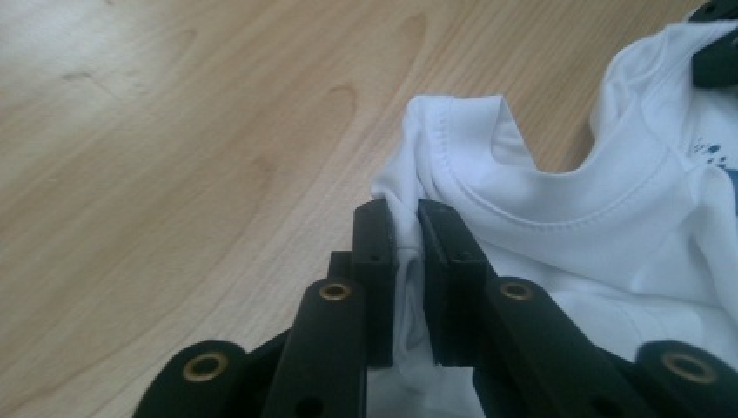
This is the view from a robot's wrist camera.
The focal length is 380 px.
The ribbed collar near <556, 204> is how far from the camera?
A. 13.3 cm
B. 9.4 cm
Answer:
B
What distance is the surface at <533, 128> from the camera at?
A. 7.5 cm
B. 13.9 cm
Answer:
B
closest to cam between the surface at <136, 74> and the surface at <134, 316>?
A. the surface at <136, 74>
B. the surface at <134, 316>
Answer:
B
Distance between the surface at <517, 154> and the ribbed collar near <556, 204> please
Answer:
2.5 cm
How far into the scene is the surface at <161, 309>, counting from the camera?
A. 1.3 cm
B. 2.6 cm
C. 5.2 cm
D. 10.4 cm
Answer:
D
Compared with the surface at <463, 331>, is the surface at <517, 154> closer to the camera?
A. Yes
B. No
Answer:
B
